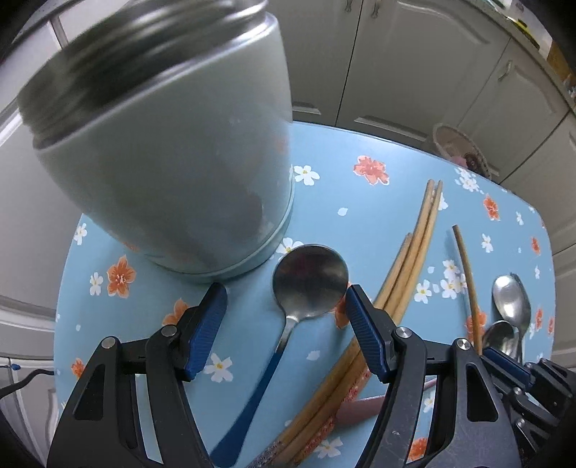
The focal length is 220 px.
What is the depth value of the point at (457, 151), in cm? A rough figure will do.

60 cm

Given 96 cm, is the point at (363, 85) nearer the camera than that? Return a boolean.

True

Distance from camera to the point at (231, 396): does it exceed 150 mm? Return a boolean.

False

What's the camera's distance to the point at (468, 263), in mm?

124 mm

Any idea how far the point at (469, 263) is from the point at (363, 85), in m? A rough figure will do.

0.67 m

